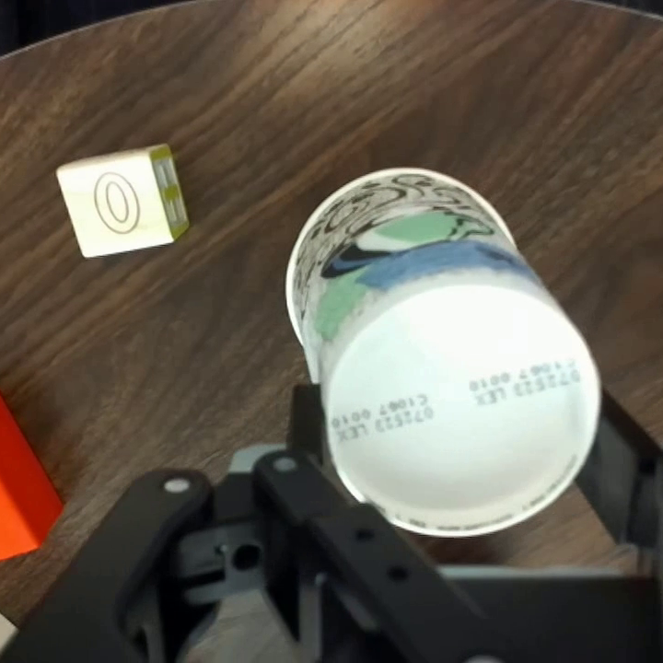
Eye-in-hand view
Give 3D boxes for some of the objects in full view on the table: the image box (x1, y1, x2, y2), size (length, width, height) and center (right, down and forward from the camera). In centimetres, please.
white block: [56, 145, 189, 258], [3.4, 3.0, 2.9], [-6.7, -4.5, 22.8] cm

